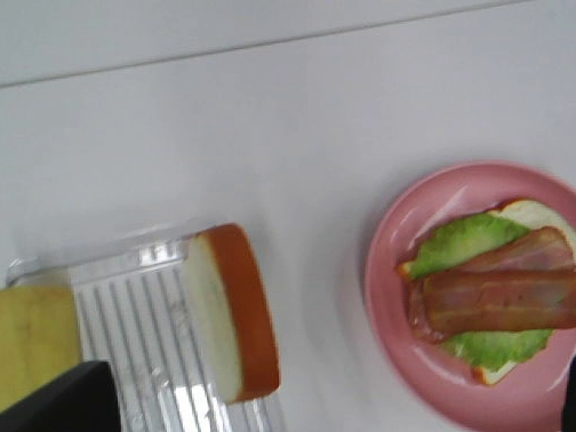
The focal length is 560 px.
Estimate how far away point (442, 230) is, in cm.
42.3
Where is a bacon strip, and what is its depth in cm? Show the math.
Location: (505, 300)
Edge pixels: (507, 271), (507, 330)
Span in pixels = 330 − 271 = 59 px
True span ≈ 4.3 cm
Distance = focal length × true span ÷ span in pixels = 560 × 4.3 ÷ 59 = 40.8 cm
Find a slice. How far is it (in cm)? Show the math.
Location: (223, 277)
Edge pixels: (211, 229), (252, 398)
Span in pixels = √((252 − 211)² + (398 − 229)²) = 174 px
True span ≈ 9.2 cm
Distance = focal length × true span ÷ span in pixels = 560 × 9.2 ÷ 174 = 29.6 cm
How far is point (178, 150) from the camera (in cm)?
43.1
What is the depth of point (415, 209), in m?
0.437
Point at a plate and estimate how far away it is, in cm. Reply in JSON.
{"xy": [522, 406], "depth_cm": 42.0}
